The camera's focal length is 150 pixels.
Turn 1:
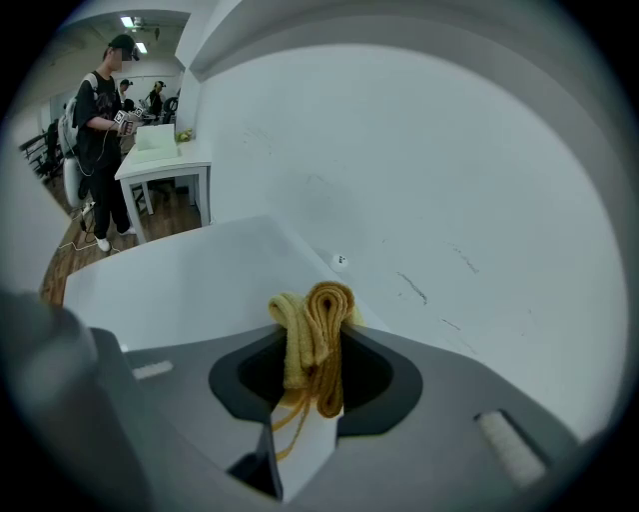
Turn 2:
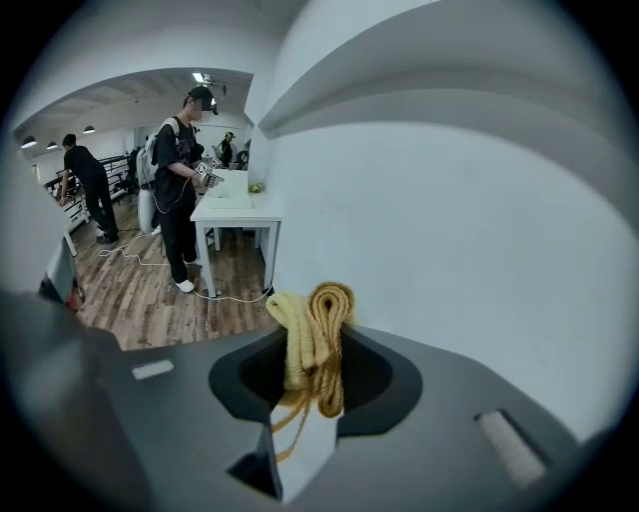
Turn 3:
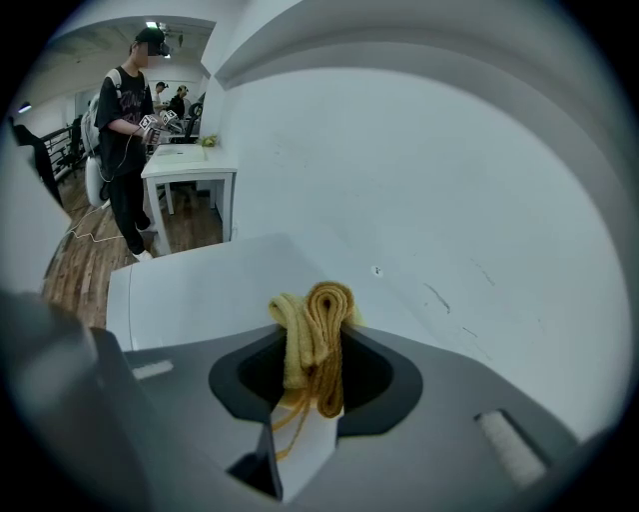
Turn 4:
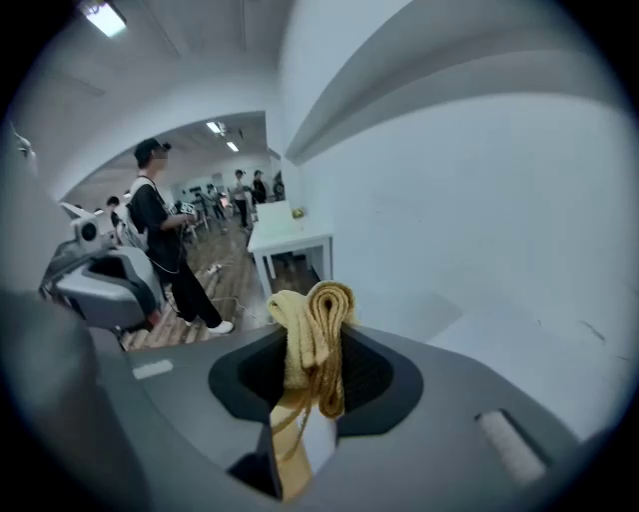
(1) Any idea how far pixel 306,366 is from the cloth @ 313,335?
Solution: approx. 2.2 cm
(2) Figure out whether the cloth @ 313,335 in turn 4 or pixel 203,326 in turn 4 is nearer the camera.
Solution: the cloth @ 313,335 in turn 4
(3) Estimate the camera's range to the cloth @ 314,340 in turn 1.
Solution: approx. 8.7 cm
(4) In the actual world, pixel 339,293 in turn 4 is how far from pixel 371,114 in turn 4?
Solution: approx. 70.3 cm
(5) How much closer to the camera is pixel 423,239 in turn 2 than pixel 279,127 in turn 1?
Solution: 6.9 cm
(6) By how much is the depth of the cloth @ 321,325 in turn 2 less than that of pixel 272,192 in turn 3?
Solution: 53.0 cm
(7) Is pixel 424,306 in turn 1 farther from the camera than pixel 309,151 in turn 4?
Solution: no
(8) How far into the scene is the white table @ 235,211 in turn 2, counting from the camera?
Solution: approx. 100.6 cm
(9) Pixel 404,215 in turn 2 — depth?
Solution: approx. 31.4 cm
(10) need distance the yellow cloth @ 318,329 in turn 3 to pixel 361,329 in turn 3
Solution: approx. 2.8 cm
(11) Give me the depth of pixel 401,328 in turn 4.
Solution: approx. 54.5 cm
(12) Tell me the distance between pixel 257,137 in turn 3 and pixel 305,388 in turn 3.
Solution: approx. 94.0 cm
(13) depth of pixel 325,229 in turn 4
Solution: approx. 126.3 cm
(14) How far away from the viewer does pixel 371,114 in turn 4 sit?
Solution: approx. 45.9 cm
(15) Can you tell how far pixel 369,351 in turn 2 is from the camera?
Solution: approx. 6.8 cm
